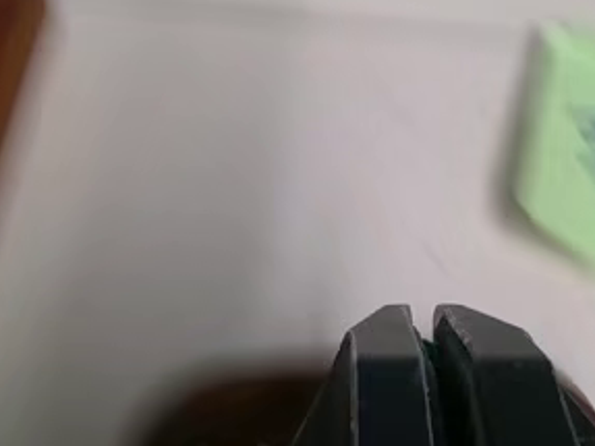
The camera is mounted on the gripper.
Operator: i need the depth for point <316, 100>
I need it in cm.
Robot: 22.3 centimeters
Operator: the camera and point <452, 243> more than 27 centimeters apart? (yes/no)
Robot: No
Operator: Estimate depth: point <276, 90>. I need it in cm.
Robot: 22.4 centimeters
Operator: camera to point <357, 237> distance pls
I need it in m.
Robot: 0.196 meters
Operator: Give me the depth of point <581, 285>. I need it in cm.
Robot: 18.9 centimeters
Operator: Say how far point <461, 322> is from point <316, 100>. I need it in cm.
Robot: 14.8 centimeters
